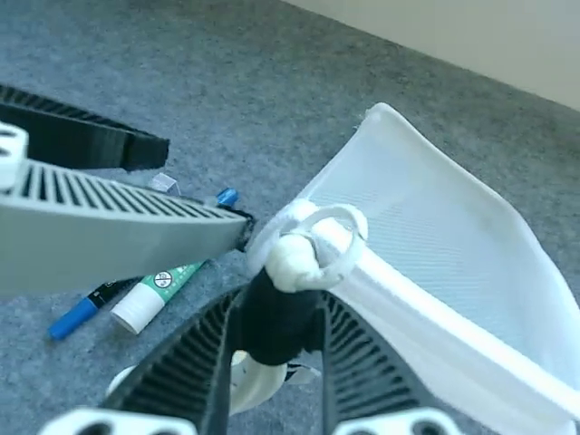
The spot at <350, 328> is it farther from camera than the spot at <53, 45>? Write 1 for yes and 0 for no. -> 0
Compared to the spot at <43, 378>, how much farther from the lens is the spot at <528, 71> (centimeters)? -> 19.4 cm
Tell me the distance from the viewpoint to the spot at <214, 141>. Give it in centimeters. -> 34.3 cm
